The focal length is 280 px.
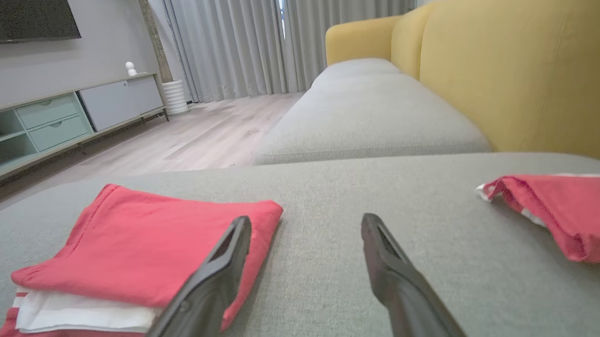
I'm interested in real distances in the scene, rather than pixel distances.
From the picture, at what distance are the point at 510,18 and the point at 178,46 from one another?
4080 millimetres

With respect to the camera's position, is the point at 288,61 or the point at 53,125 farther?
the point at 288,61

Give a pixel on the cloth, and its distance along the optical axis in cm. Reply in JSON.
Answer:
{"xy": [576, 213], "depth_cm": 19.5}

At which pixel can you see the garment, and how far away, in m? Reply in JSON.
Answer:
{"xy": [145, 240], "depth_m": 0.239}

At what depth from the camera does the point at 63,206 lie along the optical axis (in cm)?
43.0

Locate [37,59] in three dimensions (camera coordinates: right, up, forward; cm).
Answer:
(-200.3, 83.5, 213.2)

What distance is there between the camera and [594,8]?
0.418 meters

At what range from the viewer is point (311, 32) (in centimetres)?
350.5

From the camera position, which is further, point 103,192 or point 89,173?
point 89,173

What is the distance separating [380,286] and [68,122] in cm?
259.6

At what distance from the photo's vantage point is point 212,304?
69mm

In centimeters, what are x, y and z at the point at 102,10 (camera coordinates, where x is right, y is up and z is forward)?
(-189.4, 151.9, 276.8)

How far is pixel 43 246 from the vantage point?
0.321 metres

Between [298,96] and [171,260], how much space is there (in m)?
3.338

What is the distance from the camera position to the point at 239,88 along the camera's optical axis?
394.6cm

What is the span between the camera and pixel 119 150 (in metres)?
2.239

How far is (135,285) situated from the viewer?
19.6cm

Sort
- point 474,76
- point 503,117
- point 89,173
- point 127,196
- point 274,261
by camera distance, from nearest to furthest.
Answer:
point 274,261 → point 127,196 → point 503,117 → point 474,76 → point 89,173

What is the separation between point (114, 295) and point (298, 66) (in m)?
3.756
